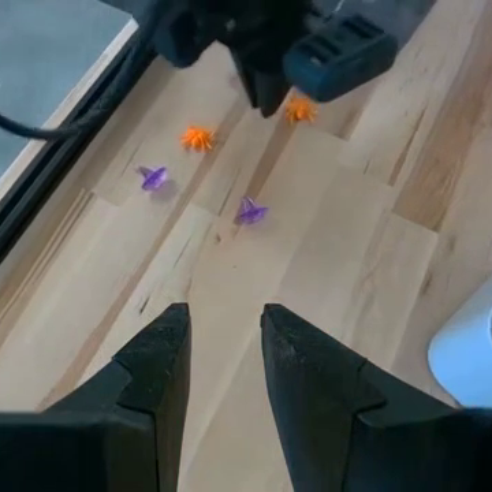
(1) After going 20 in forward, am I still short of the small orange plastic spider at x=197, y=138? Return JSON.
Solution: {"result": false}
(2) How far is the small orange plastic spider at x=197, y=138 laterally from where the fingertips are, in inches? Return JSON. Positive means right.
Solution: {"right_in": -0.2}
